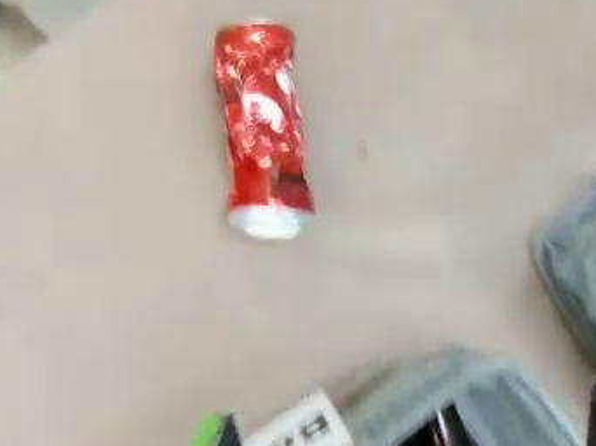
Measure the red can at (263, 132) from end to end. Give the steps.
Physical size ~ 12.7 cm
Edges: (254, 24), (273, 239)
Size in pixels = sqrt((273 - 254)**2 + (239 - 24)**2) = 216 px
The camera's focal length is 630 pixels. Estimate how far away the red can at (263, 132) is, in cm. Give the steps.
Depth = focal length * physical size / size in pixels = 630 * 12.7 / 216 = 37.0 cm
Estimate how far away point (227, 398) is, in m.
0.367
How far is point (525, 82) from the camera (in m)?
0.429
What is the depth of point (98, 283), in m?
0.361
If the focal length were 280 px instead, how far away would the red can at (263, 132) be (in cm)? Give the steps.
Depth = focal length * physical size / size in pixels = 280 * 12.7 / 216 = 16.5 cm
